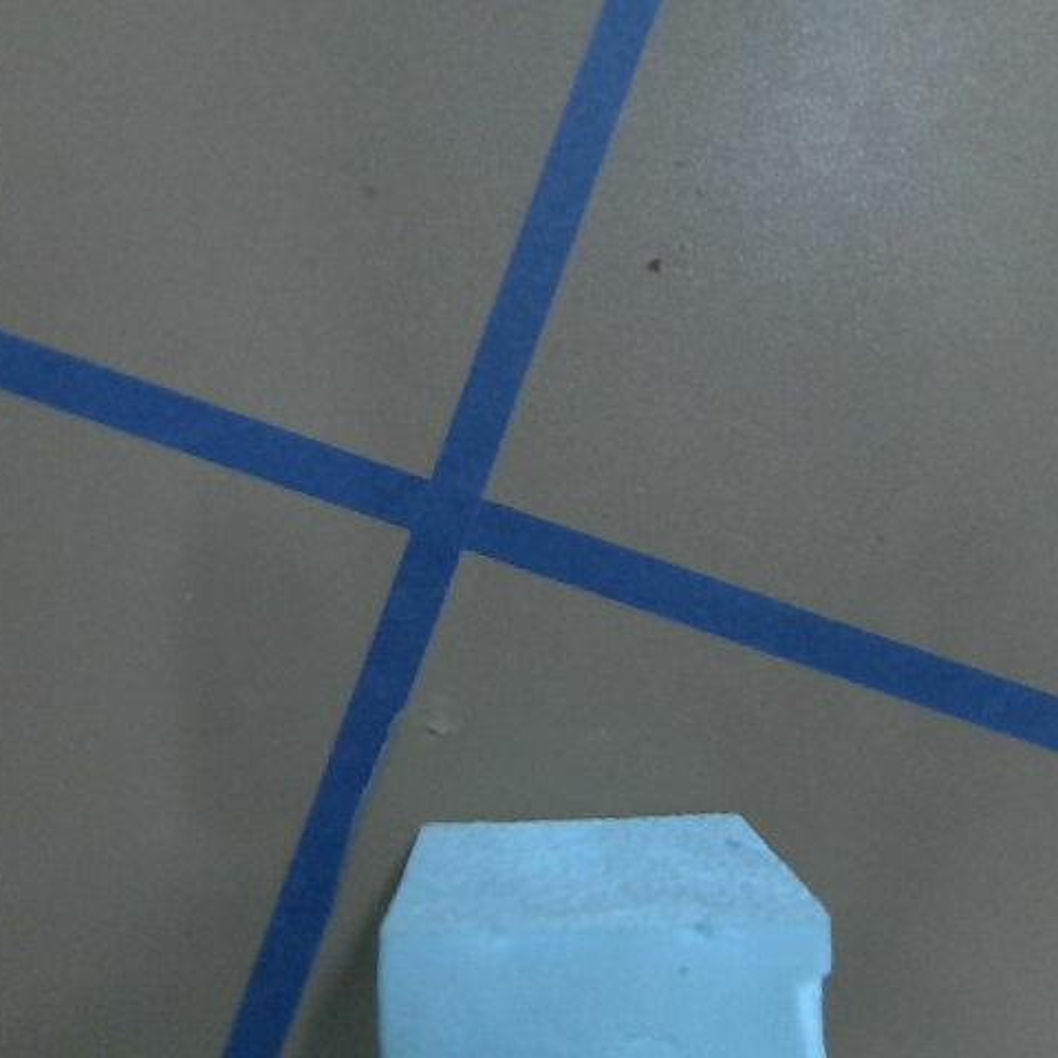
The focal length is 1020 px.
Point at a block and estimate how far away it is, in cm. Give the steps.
Pixel: (657, 935)
Edge pixels: (382, 936), (829, 936)
Size in pixels = 829 - 382 = 447 px
True size: about 5.8 cm
Distance = focal length * true size / size in pixels = 1020 * 5.8 / 447 = 13.2 cm
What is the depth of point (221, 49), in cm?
18.7
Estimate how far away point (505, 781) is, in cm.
18.8
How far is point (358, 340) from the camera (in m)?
0.188
